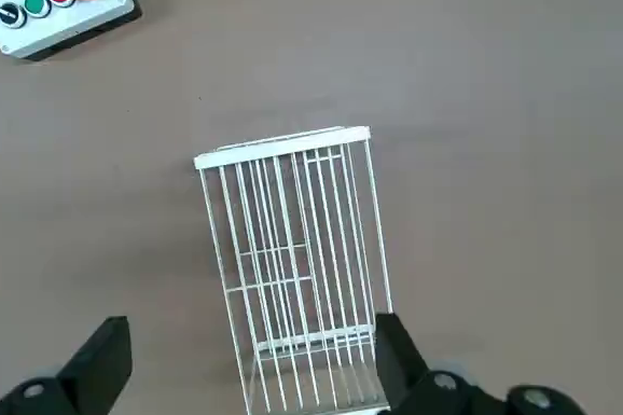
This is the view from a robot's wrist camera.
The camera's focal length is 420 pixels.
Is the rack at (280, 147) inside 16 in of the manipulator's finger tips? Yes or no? yes
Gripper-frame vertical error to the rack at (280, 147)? up by 1.9 in
